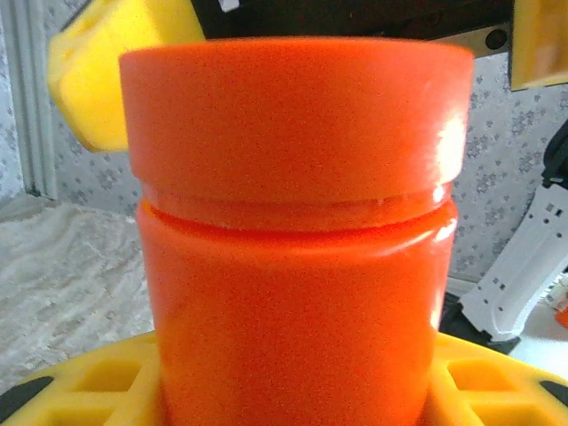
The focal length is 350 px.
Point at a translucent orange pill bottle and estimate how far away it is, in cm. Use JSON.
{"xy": [296, 161], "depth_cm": 3.9}
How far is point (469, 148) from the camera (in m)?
0.673
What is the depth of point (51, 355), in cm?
41.3
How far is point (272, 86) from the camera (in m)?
0.036
